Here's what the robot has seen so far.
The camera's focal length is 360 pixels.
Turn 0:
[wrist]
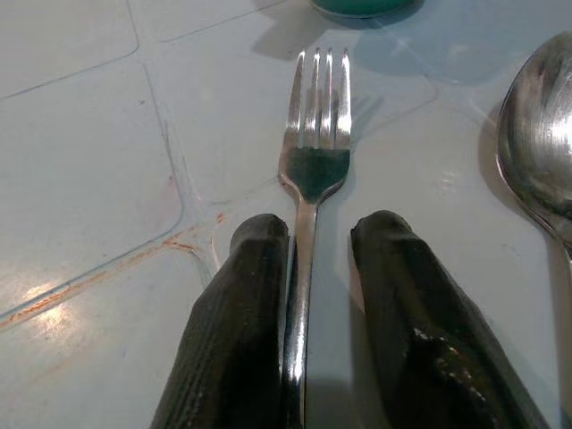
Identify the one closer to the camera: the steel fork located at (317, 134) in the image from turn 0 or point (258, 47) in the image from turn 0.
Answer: The steel fork located at (317, 134) in the image from turn 0
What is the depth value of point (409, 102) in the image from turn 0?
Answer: 13 centimeters
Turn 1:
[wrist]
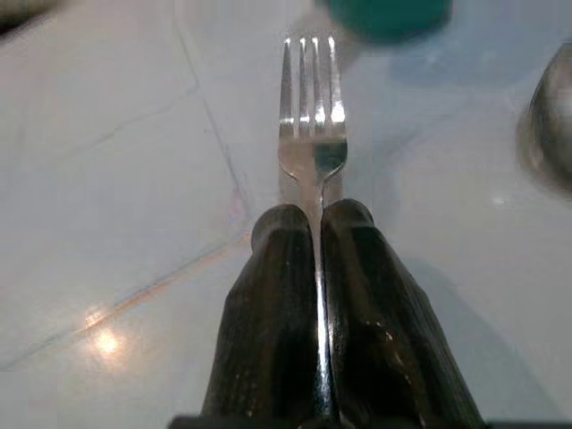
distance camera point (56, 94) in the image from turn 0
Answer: 15 centimeters
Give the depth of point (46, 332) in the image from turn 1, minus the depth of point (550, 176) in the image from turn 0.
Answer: 2 centimeters
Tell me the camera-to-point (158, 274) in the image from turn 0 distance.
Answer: 10 centimeters
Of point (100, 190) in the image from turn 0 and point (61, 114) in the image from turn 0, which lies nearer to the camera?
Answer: Point (100, 190) in the image from turn 0
